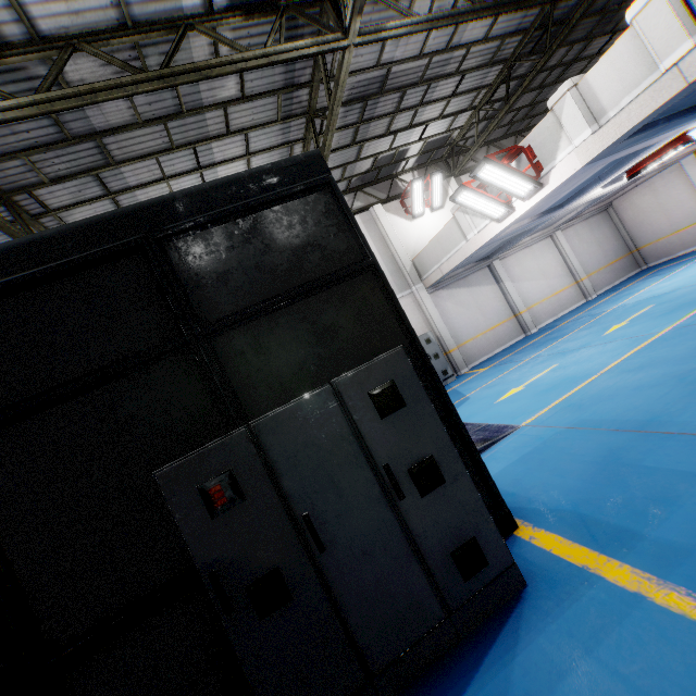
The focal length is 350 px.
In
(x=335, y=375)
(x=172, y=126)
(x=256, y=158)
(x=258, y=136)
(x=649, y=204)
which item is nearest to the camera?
(x=335, y=375)

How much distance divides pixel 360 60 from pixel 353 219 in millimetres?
7948

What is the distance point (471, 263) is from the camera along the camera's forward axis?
15219 mm

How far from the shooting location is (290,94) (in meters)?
8.90

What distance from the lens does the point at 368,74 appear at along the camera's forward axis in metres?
9.52

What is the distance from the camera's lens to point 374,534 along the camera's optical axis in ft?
8.59

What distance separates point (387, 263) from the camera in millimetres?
14742

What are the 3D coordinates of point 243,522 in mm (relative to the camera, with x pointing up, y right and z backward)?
(-1224, -736, -2439)

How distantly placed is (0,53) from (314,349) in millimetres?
7048

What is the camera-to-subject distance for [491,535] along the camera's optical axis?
9.23 feet

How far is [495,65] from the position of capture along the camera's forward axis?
462 inches

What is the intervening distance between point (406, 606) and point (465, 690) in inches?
22.0

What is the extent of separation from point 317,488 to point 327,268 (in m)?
2.17

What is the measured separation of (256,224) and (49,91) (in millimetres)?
4951

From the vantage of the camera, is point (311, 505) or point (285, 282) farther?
point (285, 282)

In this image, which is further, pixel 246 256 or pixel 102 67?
pixel 102 67

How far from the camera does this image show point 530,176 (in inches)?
322

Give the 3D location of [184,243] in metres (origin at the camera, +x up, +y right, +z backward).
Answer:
(1.02, -1.59, -3.38)

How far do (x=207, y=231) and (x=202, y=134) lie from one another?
714 cm

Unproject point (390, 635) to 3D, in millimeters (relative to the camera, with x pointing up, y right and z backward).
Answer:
(-2079, 311, -2516)

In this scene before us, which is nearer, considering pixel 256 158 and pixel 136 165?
pixel 136 165

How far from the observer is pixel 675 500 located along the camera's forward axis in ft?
9.53

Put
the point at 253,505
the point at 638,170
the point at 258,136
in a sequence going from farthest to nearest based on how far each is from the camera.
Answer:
the point at 638,170 > the point at 258,136 > the point at 253,505
